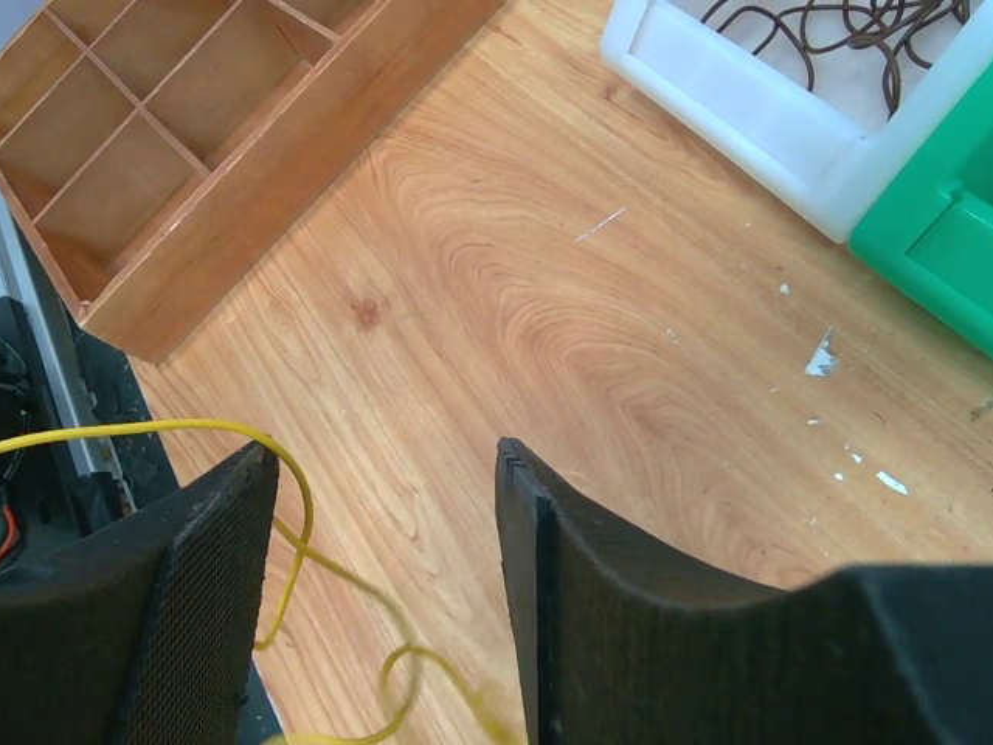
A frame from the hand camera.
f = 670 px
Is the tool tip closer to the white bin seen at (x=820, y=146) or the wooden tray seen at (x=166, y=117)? the white bin
